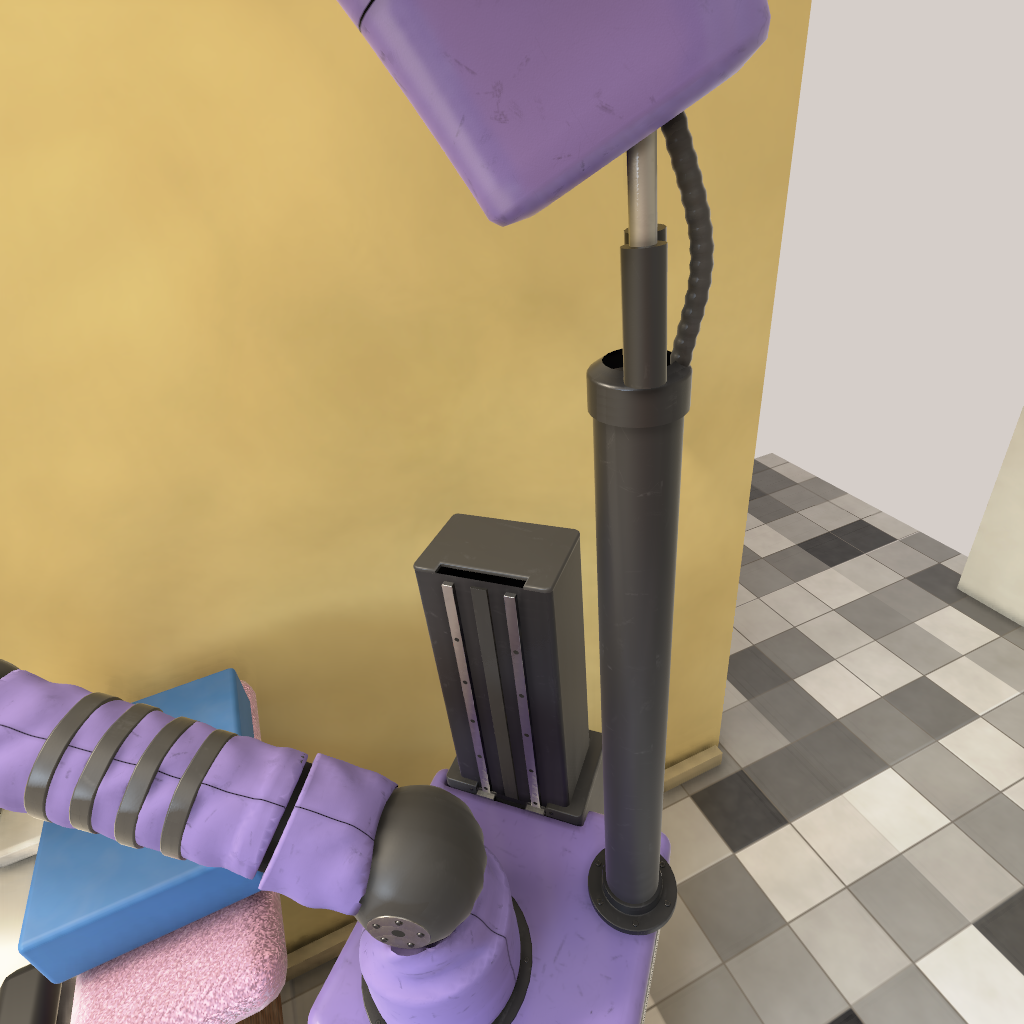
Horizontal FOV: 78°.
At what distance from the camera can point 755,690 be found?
2.024 metres

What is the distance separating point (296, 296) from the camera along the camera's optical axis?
2.726 ft

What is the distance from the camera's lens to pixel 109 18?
25.24 inches

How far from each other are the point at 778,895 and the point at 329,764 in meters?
1.464

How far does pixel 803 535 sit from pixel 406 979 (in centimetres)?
255.9

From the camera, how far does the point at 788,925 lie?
57.32 inches

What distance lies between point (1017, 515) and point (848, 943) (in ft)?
4.751

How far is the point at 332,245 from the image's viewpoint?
2.691 ft

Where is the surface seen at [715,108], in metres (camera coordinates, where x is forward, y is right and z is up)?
(0.944, 0.303, 0.602)

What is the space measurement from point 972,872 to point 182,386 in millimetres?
1967

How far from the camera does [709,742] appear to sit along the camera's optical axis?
5.951ft

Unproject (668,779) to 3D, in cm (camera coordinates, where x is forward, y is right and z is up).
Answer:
(173.8, 43.0, -73.4)

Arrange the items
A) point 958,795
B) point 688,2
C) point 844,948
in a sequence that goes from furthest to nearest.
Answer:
point 958,795
point 844,948
point 688,2

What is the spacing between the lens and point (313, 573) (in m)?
1.034

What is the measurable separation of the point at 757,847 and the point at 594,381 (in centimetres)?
167.3

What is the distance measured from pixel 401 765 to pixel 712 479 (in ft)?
2.903

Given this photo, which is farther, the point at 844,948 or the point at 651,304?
the point at 844,948

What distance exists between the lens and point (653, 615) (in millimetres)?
416

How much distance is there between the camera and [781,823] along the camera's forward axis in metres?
1.656

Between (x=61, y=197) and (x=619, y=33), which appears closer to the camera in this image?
(x=619, y=33)

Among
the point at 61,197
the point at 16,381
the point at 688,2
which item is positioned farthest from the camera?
the point at 16,381

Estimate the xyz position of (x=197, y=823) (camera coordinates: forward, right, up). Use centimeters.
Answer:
(45.4, -22.5, -22.3)

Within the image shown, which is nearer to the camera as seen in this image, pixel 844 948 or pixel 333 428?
pixel 333 428
